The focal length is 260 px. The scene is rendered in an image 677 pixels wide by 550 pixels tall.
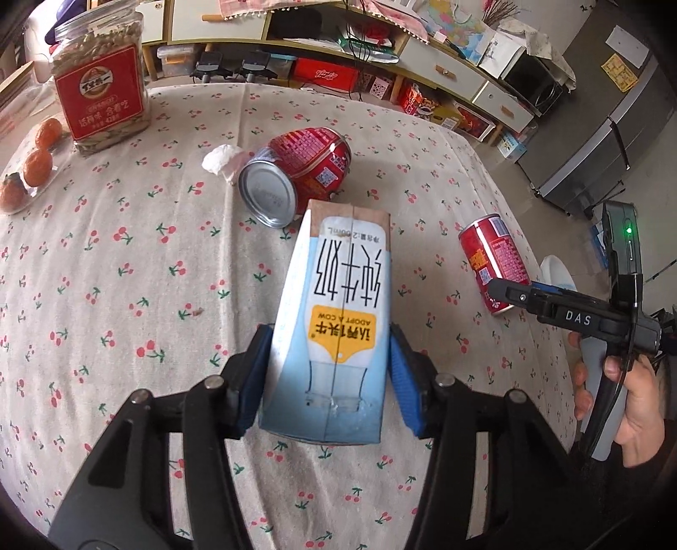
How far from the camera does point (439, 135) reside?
342 mm

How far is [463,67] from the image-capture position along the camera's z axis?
2.637 ft

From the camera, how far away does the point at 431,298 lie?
0.660ft

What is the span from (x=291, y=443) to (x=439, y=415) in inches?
3.95

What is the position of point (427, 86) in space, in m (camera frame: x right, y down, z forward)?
(0.479, -0.862, 0.963)

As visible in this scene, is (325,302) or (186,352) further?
(186,352)

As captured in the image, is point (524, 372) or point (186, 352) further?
point (524, 372)

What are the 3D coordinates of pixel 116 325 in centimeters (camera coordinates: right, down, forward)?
(-13.0, 3.7, 11.8)

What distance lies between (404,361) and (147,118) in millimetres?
295

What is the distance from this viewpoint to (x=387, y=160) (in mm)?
265

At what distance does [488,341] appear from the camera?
0.199 m

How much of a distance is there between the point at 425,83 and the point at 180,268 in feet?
4.110

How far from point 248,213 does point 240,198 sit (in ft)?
0.046

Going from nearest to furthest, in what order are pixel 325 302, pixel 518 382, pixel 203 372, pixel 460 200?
pixel 325 302, pixel 203 372, pixel 518 382, pixel 460 200

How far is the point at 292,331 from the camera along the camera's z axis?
3.86 inches

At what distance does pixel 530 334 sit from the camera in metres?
0.221

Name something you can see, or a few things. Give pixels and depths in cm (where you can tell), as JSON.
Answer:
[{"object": "crumpled white tissue", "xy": [222, 159], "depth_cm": 17.0}, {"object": "red label", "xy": [100, 81]}, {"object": "cherry-print tablecloth", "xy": [127, 296], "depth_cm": 12.8}, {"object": "clear tray", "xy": [54, 170]}]

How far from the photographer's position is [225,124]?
0.706ft
